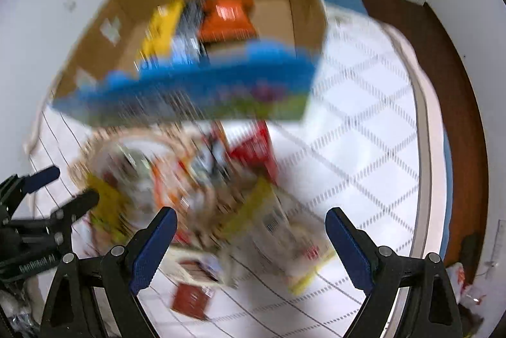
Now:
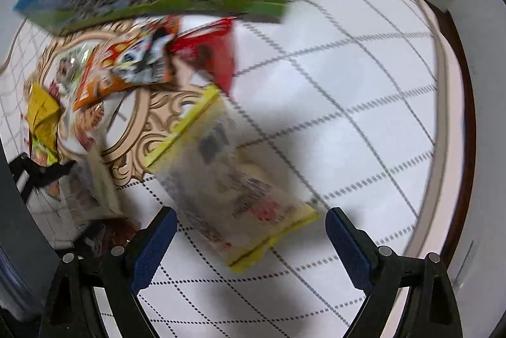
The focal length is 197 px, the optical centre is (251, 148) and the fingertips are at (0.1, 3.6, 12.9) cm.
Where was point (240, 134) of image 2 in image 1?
[287, 207]
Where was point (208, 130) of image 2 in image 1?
[267, 210]
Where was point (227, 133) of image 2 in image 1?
[278, 207]
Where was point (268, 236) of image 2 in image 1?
[314, 266]
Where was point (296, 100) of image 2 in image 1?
[319, 177]
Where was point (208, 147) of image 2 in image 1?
[269, 221]
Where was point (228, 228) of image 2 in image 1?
[287, 266]
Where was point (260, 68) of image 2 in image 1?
[291, 159]
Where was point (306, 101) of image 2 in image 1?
[325, 176]
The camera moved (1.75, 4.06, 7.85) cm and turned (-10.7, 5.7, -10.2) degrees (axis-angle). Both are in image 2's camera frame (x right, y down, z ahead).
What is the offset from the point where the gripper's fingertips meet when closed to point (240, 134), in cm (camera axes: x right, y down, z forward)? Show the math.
In image 1: (287, 207)
Lens distortion: too large to triangulate
Estimated depth ≈ 14.7 cm
Right of the camera = (x − centre x) × depth / focal length = (240 − 251) × 14.7 / 197 = -0.8 cm
Down from the camera = (y − centre y) × depth / focal length = (134 − 148) × 14.7 / 197 = -1.0 cm
From the fingertips = (right, down, depth) − fingertips = (-0.8, -1.0, 14.7) − (0.1, 3.6, 12.9) = (-0.9, -4.6, 1.8) cm
Between the fingers? no
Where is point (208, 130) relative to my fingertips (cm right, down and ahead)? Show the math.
In image 1: (267, 210)
Lens distortion: too large to triangulate
Estimated depth ≈ 15.0 cm
Right of the camera = (x − centre x) × depth / focal length = (208 − 251) × 15.0 / 197 = -3.3 cm
Down from the camera = (y − centre y) × depth / focal length = (130 − 148) × 15.0 / 197 = -1.4 cm
From the fingertips = (right, down, depth) − fingertips = (-3.3, -1.4, 15.0) − (0.1, 3.6, 12.9) = (-3.4, -5.0, 2.1) cm
Between the fingers? no
